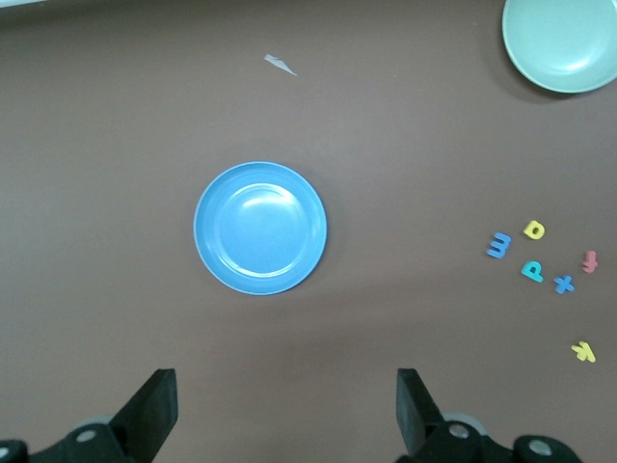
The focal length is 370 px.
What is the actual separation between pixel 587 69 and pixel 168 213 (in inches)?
26.17

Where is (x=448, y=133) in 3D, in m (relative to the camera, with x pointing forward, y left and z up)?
(0.563, -0.208, 0.154)

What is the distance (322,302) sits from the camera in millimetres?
584

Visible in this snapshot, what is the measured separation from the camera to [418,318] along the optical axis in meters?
0.58

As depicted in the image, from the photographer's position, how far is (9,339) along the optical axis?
0.60 m

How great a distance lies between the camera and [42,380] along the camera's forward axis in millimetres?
605

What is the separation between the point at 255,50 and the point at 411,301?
45.1 cm

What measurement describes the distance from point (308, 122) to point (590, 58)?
16.68 inches

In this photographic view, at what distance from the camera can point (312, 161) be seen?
0.57m

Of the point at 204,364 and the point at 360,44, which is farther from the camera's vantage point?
the point at 204,364

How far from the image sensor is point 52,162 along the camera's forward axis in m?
0.58

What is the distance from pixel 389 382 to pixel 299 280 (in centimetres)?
22.1

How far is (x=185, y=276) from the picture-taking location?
0.59 meters

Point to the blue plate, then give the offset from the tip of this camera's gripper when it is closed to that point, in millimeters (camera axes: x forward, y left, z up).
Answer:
(259, 228), offset (407, 69, 74)

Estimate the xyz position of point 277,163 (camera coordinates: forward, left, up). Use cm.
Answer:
(57.3, 5.3, 11.1)

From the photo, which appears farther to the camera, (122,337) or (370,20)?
(122,337)

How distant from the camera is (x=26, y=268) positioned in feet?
1.95
